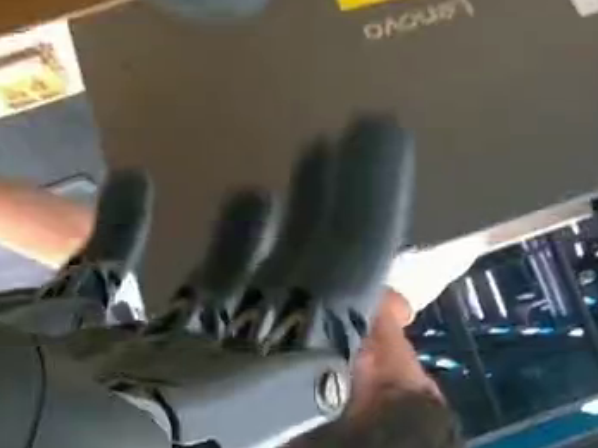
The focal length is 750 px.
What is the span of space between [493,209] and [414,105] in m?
0.066

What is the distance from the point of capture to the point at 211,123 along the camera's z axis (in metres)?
0.375

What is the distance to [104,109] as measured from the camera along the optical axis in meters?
0.379

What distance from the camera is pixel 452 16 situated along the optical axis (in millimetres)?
397

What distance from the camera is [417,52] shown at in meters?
0.389

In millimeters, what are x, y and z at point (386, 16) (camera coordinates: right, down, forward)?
(47, -112, 398)

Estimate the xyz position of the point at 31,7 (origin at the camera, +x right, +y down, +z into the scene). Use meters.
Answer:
(-0.093, -0.075, 0.253)

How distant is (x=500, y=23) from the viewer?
1.298 ft

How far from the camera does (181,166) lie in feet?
1.205

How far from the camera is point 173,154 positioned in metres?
0.370

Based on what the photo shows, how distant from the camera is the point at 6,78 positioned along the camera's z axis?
0.575m

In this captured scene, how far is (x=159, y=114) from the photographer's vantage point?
378 mm

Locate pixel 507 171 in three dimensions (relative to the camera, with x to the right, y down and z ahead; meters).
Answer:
(0.101, -0.026, 0.363)

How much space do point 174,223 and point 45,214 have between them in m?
0.466
